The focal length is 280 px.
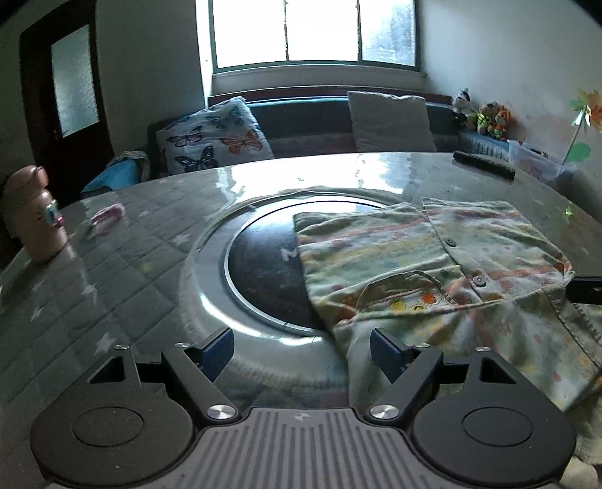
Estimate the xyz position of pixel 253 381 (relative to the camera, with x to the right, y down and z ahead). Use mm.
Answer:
(-33, 77, 171)

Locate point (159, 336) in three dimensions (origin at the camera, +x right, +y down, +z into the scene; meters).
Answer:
(-0.117, 0.059, 0.200)

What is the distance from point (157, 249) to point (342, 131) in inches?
69.28

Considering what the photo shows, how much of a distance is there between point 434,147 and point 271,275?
1.925 m

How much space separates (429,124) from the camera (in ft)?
5.494

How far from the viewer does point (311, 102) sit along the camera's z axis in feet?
5.344

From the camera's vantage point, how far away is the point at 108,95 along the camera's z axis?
4.465 feet

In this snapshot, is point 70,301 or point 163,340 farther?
point 70,301

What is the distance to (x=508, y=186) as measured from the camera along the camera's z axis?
44.7 cm

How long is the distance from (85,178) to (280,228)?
8.051 ft

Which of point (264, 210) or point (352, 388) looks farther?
point (264, 210)

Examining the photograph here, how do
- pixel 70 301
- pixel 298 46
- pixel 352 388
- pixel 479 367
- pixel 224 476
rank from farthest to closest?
pixel 298 46 → pixel 70 301 → pixel 352 388 → pixel 479 367 → pixel 224 476

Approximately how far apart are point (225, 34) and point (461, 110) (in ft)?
7.146

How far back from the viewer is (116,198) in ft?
1.545

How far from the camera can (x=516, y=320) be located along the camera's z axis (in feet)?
0.526

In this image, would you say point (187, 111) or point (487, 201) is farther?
point (187, 111)

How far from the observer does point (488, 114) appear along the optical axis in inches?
59.64

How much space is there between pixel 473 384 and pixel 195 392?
7.9 cm

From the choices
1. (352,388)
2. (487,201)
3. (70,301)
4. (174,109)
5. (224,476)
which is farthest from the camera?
(174,109)

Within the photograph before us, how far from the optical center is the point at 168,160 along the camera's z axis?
4.501ft

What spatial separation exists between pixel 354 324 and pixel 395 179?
345mm

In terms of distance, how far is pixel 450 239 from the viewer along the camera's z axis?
0.930ft

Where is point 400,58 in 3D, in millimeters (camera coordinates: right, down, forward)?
(999, -2119, 2179)
